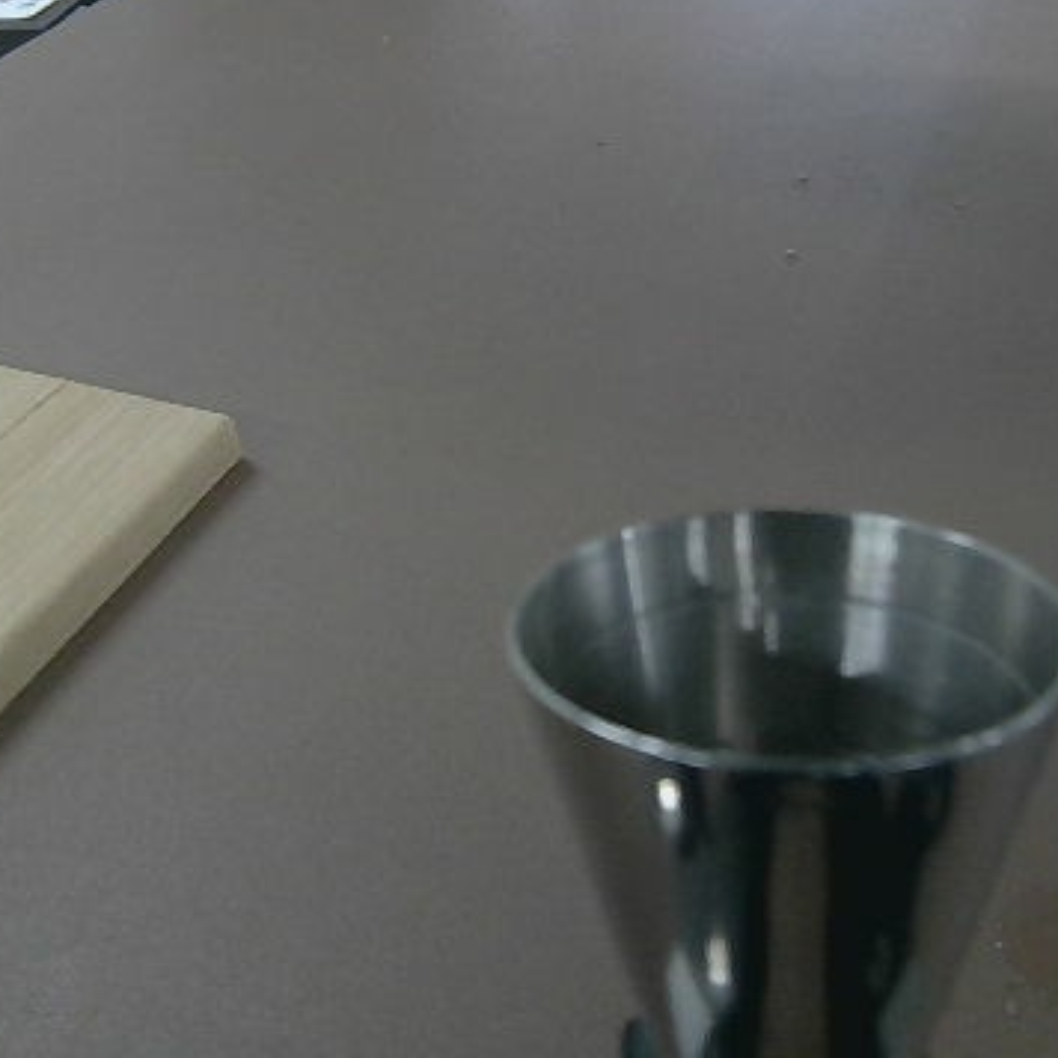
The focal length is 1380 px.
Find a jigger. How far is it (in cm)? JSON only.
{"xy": [797, 708], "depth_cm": 14.0}
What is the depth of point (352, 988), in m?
0.292
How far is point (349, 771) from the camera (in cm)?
33.8
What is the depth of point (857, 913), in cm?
10.8
